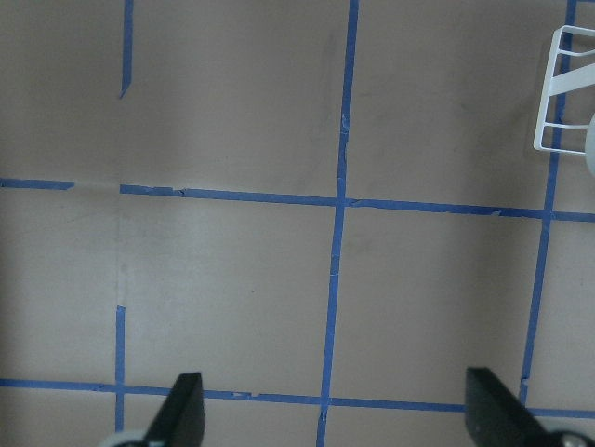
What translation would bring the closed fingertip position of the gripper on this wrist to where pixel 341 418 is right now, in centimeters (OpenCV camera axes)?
(3.9, 17.8, 36.2)

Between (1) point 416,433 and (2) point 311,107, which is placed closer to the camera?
(2) point 311,107

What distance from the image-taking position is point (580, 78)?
41.7 centimetres

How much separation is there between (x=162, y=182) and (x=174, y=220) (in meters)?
0.04

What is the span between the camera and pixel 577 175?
0.49 metres

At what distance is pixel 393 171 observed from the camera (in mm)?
488

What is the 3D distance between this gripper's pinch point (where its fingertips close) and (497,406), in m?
0.06

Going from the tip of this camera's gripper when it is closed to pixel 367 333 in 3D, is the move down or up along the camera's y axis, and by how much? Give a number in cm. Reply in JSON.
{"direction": "down", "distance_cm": 7.2}

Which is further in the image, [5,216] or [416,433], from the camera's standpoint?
[416,433]

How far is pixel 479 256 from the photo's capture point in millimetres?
500

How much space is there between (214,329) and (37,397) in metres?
0.23

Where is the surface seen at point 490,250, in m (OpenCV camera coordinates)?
(0.220, 0.030, 0.499)

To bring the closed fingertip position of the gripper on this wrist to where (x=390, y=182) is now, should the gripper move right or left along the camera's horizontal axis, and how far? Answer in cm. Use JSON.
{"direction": "right", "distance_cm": 9.1}

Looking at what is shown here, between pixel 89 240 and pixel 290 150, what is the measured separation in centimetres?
25.2

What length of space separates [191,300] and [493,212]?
14.27 inches

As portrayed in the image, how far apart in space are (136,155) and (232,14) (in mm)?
188

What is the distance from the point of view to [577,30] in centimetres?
46.4

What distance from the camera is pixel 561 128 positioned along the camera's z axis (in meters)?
0.48

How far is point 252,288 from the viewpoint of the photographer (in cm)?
50.4

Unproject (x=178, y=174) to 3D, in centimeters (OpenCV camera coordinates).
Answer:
(-13.6, -5.5, 48.8)

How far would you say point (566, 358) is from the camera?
514 mm

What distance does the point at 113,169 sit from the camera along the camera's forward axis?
1.597 feet

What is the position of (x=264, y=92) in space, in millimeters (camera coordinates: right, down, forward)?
(-39, -144, 478)

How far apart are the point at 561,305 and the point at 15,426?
67.2 centimetres
